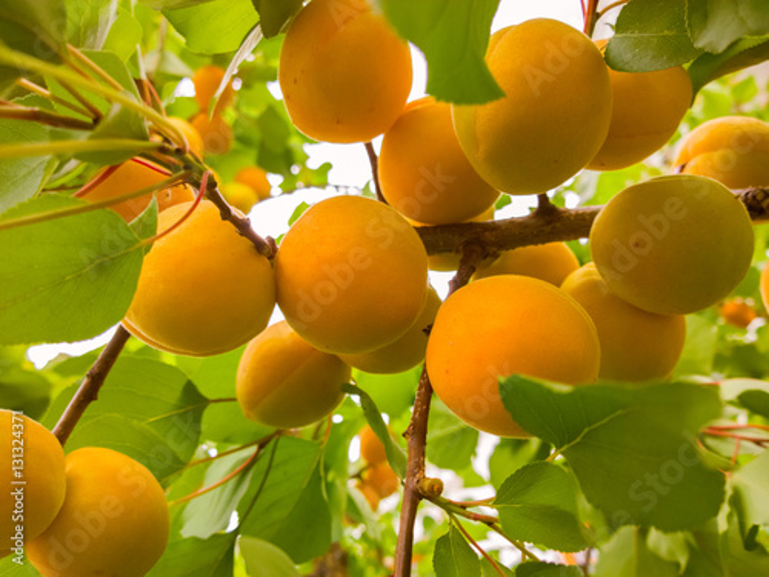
Q: If you stretched a string from the green leaf at (628, 446) straight to the apricot at (539, 108), how long would it be, in cm? Answer in JSON.
A: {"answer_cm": 9.2}
Q: Which is closer to the camera if you compare the green leaf at (628, 446) and pixel (402, 286)? Answer in JSON.
A: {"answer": "green leaf at (628, 446)"}
Q: What's the distance to the apricot at (539, 108) from the camera position, in cm? Answer in JSON.
A: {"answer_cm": 27.6}
Q: Measure the straight-line distance from pixel (615, 308) to pixel (402, 286). Report lengths in cm. Answer in JSON.
A: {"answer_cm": 7.5}
Q: Along the viewing direction, how far away is pixel (309, 279), in cm? Answer in JSON.
A: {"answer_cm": 29.5}
